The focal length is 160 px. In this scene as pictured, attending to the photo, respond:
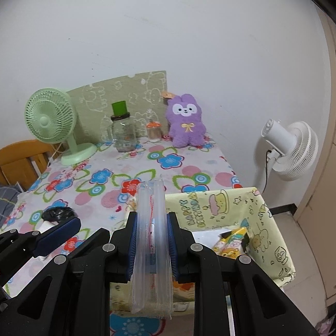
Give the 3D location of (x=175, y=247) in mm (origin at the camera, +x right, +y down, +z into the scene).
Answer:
(5, 42, 78)

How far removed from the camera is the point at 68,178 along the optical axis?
46.3cm

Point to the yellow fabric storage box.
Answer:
(264, 227)

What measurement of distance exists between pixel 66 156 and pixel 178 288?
2.056 ft

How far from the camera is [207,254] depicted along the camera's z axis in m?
0.070

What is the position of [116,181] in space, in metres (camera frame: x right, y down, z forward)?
(-0.145, 0.036, 0.427)

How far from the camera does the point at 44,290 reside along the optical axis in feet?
0.124

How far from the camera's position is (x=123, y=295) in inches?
4.37

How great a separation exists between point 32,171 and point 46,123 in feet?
1.863

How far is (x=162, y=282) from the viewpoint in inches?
3.10

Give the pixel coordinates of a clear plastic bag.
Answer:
[151, 248]

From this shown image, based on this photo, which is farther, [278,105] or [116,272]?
[278,105]

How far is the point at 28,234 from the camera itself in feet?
0.281

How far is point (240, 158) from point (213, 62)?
489 millimetres

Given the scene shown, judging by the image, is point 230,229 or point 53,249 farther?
point 230,229

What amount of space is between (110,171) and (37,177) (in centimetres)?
71.1

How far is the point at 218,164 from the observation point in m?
0.458

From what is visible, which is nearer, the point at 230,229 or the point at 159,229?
the point at 159,229

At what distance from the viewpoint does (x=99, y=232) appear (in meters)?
0.113
